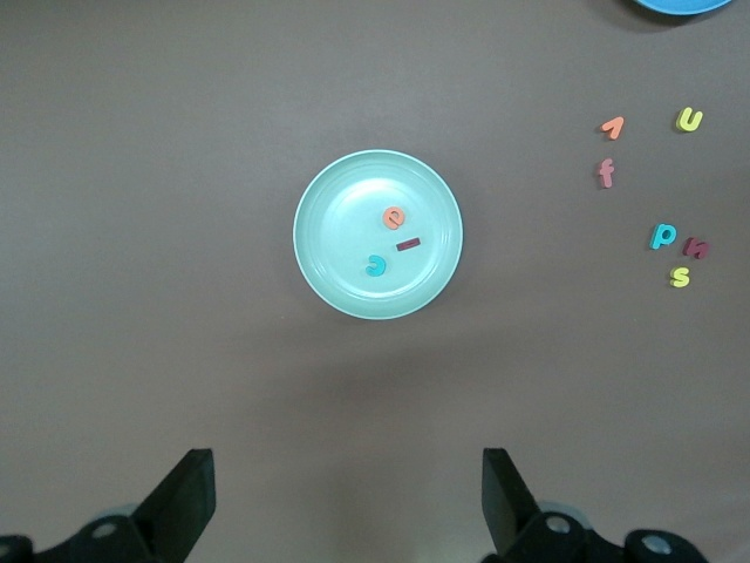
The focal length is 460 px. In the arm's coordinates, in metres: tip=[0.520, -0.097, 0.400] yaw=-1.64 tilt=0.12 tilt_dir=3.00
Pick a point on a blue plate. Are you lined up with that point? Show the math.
Blue plate: at (349, 231)
Spot straight below the gripper: (372, 269)
Offset right in the picture ≈ -0.026 m
Offset up in the picture ≈ 0.046 m
Picture right, in the arm's axes = (cos(yaw), sin(yaw)) = (cos(-1.64), sin(-1.64)) = (-0.069, -0.998)
Picture up, in the arm's axes = (-sin(yaw), cos(yaw)) = (0.998, -0.069)
Move = offset right × picture right + offset up × picture up = -0.026 × (-0.069, -0.998) + 0.046 × (0.998, -0.069) = (0.048, 0.023) m
Goal = tip + move = (0.520, -0.097) + (0.048, 0.023) = (0.568, -0.074) m
Length of the move = √(0.048² + 0.023²) = 0.053 m
Lined up (within 0.02 m)? 0.053 ≥ 0.02, so no
